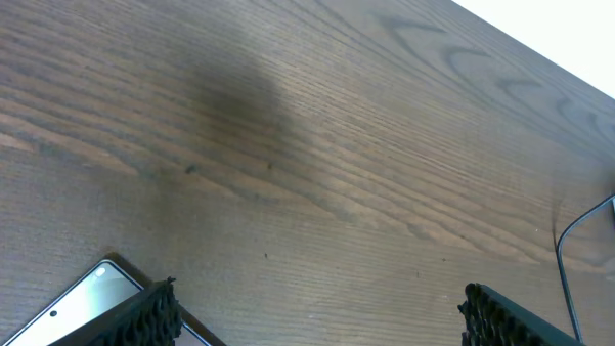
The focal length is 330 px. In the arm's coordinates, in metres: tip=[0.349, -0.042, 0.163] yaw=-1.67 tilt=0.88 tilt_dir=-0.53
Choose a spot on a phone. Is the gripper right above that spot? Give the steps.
Phone: at (105, 287)
Spot straight below the gripper: (220, 297)
Gap right in the picture: about -0.071 m
Gap up in the picture: about 0.004 m
Picture right, in the arm's axes = (cos(yaw), sin(yaw)) = (cos(-1.67), sin(-1.67)) = (-0.099, -0.995)
Picture up, in the arm's axes = (-sin(yaw), cos(yaw)) = (0.995, -0.099)
Move = gap right * picture right + gap up * picture up = -0.071 * (-0.099, -0.995) + 0.004 * (0.995, -0.099) = (0.011, 0.070) m
Target = tip + move = (0.349, -0.042) + (0.011, 0.070) = (0.360, 0.028) m
Length of the move = sqrt(0.011^2 + 0.070^2) = 0.071 m
Lined up (within 0.02 m)? 0.071 >= 0.02, so no
